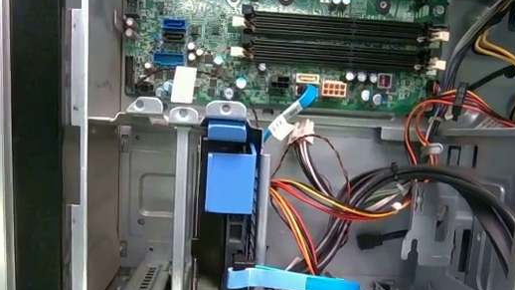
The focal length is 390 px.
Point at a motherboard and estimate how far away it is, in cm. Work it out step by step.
Location: (268, 20)
Edges: (123, 20), (442, 30)
Size in the image = √((442 - 123)² + (30 - 20)²) = 319 px
Actual size ≈ 23.5 cm
Distance = focal length × actual size / size in the image = 390 × 23.5 / 319 = 28.7 cm
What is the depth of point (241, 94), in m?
0.30
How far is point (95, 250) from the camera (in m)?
0.25
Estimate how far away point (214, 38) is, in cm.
29.8
